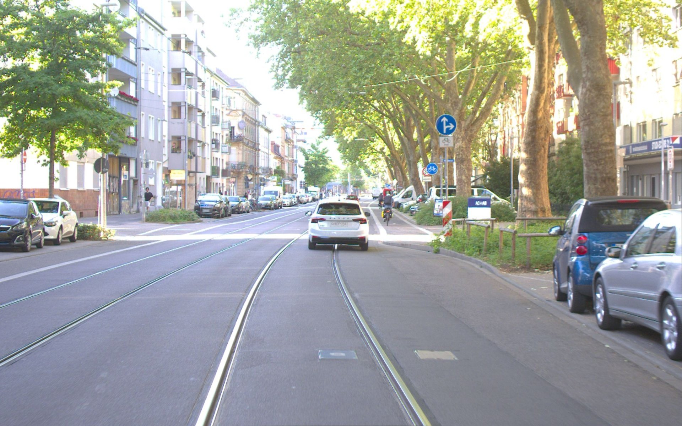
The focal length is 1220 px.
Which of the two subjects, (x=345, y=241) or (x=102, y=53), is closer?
(x=345, y=241)

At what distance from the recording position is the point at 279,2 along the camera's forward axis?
61.3m

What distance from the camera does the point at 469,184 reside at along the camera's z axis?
66174mm

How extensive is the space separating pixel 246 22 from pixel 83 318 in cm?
5196

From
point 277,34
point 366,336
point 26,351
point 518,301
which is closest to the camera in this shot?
point 26,351

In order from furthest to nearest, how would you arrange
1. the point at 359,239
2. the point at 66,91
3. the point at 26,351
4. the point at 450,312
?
the point at 66,91 > the point at 359,239 > the point at 450,312 > the point at 26,351

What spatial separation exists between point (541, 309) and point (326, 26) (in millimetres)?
50116

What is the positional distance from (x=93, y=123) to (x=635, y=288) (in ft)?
105

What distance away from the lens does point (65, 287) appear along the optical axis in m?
20.3

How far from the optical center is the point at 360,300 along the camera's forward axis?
17893 mm

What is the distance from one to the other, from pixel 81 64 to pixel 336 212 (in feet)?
46.4

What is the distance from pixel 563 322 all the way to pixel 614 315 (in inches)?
62.3

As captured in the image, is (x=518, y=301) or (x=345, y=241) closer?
(x=518, y=301)

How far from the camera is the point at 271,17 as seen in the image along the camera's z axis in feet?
202

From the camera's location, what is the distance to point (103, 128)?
148 feet

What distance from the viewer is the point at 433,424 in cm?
826

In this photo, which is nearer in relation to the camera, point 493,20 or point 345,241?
point 345,241

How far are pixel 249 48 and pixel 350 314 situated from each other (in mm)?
50854

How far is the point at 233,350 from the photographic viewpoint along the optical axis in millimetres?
12117

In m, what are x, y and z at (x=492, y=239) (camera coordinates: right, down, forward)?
(4.07, 0.82, 32.13)

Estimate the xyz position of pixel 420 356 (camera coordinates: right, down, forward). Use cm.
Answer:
(79, 142, 1173)

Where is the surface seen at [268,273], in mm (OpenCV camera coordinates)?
(-1374, 1265, 23802)

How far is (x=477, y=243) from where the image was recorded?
3263 cm
